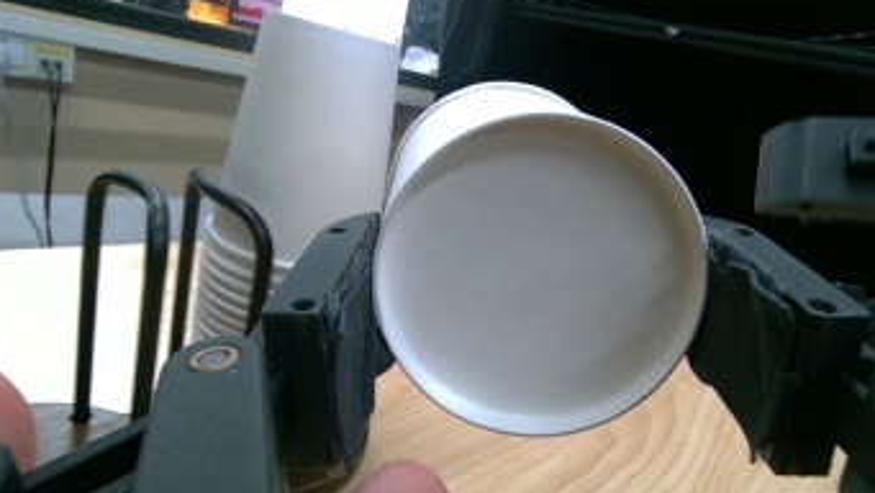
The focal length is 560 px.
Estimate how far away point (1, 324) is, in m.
0.309
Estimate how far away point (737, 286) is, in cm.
8.9
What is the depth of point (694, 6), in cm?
114.3
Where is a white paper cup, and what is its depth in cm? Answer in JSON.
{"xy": [540, 276], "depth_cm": 9.7}
